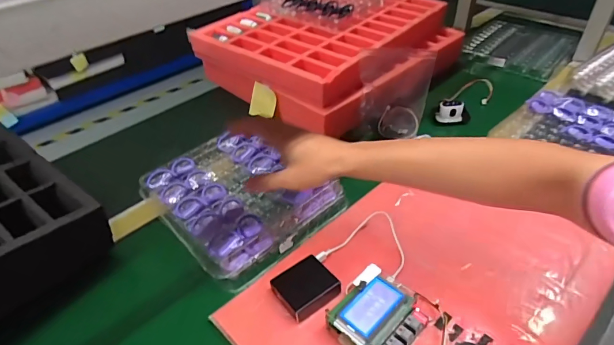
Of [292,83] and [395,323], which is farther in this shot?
[292,83]

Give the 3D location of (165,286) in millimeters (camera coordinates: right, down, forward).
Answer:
(-212, 170, 582)

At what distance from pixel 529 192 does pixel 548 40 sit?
0.859 metres

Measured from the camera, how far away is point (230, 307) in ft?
1.726

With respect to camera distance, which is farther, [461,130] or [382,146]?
[461,130]

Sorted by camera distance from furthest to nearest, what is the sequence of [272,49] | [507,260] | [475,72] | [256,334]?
[475,72], [272,49], [507,260], [256,334]

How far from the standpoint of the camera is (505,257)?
56.4 centimetres

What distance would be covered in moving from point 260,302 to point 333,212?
21.1 centimetres

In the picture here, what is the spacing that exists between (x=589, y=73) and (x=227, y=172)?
2.718 feet

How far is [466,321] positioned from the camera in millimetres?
491

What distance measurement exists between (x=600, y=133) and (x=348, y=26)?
54.9cm

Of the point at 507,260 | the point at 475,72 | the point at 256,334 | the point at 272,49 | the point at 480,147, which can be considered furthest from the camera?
the point at 475,72

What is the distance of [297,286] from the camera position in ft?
1.743

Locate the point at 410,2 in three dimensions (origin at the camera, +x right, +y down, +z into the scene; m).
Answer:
(0.267, -0.440, 1.001)

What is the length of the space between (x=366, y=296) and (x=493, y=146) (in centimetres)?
23.3

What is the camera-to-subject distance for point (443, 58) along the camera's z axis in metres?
1.025

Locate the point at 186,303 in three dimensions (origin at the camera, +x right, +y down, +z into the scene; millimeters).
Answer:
(-170, 185, 549)

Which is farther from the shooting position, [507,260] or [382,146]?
[507,260]

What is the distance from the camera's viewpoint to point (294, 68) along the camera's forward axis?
2.510 ft

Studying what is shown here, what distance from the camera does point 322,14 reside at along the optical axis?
0.914 m

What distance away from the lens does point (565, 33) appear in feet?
3.617

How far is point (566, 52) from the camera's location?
102.2 cm

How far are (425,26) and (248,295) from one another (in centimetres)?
74.7
